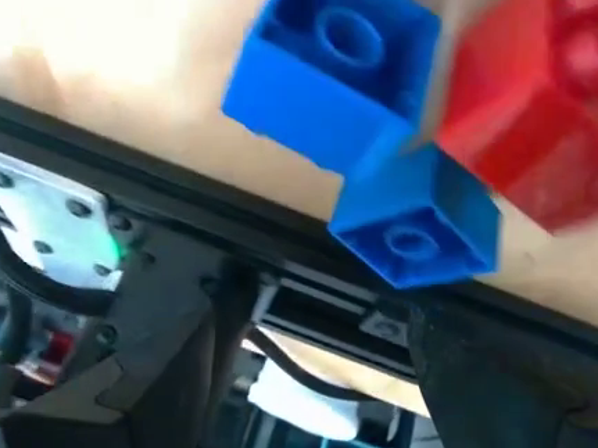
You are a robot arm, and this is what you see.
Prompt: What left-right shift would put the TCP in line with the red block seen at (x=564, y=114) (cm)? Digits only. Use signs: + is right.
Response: 3.2

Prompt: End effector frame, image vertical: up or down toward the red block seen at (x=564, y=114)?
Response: up

